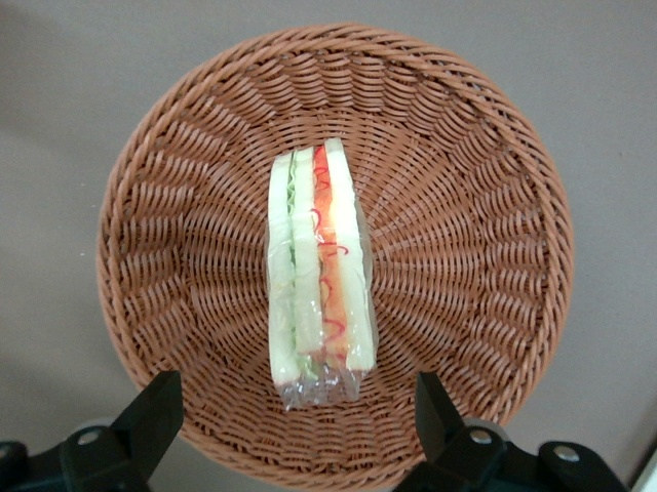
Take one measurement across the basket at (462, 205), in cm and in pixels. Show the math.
Physical span ~ 29.0 cm
Edges: (127, 368), (539, 141)
Span in pixels = sqrt((539 - 127)**2 + (368 - 141)**2) = 470 px
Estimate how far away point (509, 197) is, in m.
0.25
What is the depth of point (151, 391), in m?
0.13
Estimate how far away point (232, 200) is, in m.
0.28
